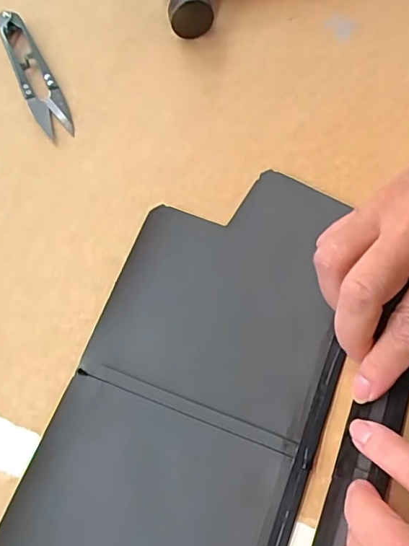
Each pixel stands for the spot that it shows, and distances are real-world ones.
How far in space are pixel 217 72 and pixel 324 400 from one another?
22.0cm

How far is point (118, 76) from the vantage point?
1.051 feet

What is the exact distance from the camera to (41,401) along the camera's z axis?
249 mm

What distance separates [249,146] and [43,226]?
0.135 m

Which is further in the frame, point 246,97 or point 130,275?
point 246,97

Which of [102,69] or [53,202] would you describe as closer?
[53,202]

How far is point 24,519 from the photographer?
0.231m

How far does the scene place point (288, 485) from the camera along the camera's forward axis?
23.4cm

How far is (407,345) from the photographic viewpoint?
221mm

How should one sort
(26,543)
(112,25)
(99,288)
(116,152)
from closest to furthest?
(26,543), (99,288), (116,152), (112,25)

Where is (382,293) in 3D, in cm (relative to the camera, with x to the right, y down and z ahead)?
(7.9, 0.9, 21.3)

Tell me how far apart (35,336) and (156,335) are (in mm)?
66

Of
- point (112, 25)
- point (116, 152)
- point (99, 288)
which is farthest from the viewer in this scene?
point (112, 25)

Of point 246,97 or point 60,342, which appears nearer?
point 60,342

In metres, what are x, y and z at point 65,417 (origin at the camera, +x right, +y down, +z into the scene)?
(-0.073, 0.076, 0.248)

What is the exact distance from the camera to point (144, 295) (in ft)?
0.889

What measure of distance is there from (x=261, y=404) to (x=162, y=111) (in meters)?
0.192

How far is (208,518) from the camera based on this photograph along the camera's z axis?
9.27 inches

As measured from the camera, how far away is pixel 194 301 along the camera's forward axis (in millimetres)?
270

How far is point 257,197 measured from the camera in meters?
0.288

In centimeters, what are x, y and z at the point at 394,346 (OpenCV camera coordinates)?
(8.8, 3.4, 22.4)

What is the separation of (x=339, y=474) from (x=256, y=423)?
0.153 ft

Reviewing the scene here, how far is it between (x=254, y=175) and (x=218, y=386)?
12.7 cm
